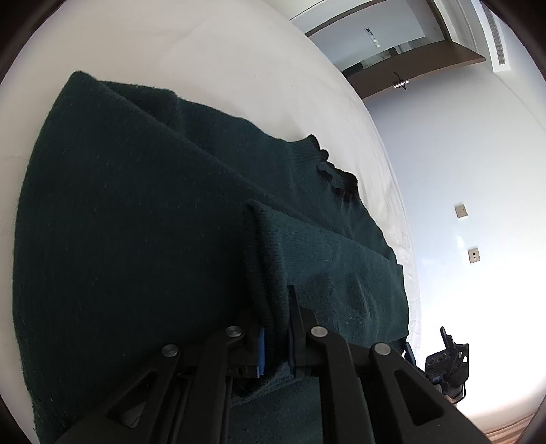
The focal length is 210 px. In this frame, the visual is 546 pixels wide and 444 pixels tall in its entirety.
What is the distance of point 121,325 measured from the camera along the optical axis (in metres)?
0.060

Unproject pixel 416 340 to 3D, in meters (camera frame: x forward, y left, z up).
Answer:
(0.451, -0.417, -0.296)

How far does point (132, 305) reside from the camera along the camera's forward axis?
6.7 cm

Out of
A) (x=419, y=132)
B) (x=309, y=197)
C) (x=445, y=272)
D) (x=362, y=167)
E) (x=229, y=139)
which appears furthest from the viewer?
(x=419, y=132)

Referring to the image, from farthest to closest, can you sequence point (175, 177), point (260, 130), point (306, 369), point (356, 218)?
point (356, 218), point (260, 130), point (175, 177), point (306, 369)

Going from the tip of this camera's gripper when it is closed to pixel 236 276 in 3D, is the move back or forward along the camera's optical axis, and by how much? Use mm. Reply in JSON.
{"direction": "back", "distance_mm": 25}

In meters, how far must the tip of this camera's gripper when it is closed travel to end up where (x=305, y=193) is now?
0.093

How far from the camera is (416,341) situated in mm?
447

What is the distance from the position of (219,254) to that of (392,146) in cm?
193.6

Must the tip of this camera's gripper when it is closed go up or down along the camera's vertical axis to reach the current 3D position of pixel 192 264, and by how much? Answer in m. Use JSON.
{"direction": "up", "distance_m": 0.023}

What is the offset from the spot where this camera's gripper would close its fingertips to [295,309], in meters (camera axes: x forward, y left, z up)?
(-0.035, -0.011, 0.000)

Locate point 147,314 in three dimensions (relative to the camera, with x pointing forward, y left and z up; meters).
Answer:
(0.070, 0.051, -0.031)

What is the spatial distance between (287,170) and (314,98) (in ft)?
0.804

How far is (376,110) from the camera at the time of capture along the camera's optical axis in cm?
164.4

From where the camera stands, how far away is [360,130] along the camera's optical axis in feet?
1.699

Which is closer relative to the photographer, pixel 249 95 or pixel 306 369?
pixel 306 369

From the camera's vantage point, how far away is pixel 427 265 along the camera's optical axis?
115.6cm

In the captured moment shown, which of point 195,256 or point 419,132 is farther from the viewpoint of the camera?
point 419,132

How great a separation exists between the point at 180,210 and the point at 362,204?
0.245 meters

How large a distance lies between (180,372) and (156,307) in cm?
2.9

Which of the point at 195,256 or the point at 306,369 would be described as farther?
the point at 195,256

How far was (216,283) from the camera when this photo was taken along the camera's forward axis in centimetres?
9.7

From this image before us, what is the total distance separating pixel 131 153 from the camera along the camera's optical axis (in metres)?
0.068

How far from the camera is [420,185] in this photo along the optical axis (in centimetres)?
127.5

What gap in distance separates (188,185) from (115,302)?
61mm

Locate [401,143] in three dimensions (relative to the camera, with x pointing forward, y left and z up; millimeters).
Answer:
(1433, -1111, 812)

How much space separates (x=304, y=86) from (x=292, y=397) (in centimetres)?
41.1
